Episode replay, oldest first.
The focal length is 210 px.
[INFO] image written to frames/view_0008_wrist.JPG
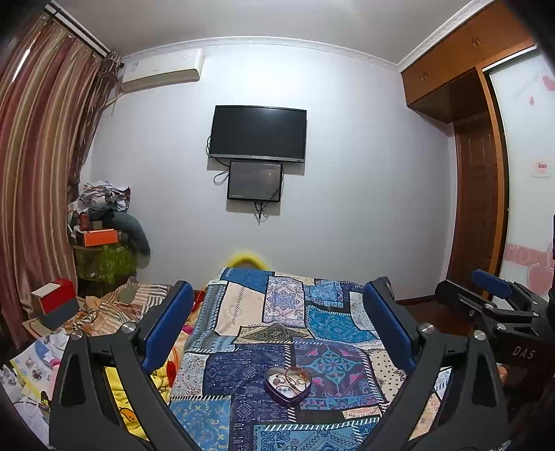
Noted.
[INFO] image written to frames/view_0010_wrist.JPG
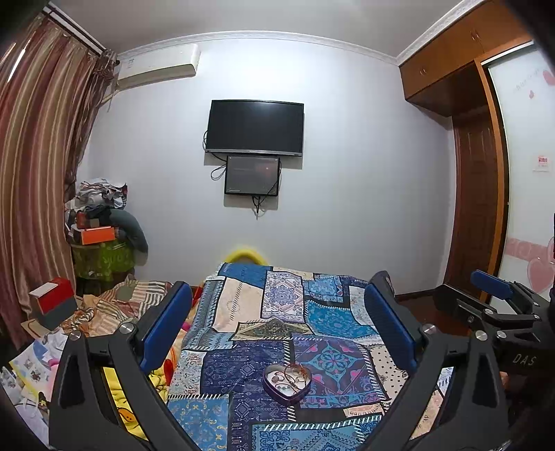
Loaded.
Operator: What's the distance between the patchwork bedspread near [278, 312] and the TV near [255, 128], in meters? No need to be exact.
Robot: About 1.3 m apart.
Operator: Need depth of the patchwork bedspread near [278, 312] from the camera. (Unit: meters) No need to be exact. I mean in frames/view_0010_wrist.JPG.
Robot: Its depth is about 0.8 m.
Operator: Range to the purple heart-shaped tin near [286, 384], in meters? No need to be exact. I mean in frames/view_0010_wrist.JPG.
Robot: That's 0.3 m.
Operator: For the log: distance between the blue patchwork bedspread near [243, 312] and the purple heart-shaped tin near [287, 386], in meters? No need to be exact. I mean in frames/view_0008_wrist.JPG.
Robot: That's roughly 0.4 m.
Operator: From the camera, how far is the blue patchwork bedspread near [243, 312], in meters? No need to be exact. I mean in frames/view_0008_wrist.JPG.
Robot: The depth is 0.8 m.
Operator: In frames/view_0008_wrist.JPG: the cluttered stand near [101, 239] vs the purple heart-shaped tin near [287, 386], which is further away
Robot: It would be the cluttered stand.
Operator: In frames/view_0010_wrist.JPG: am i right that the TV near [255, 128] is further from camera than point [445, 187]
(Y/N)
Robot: N
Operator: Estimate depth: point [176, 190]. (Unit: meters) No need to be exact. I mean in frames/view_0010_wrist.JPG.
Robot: Approximately 1.6 m.
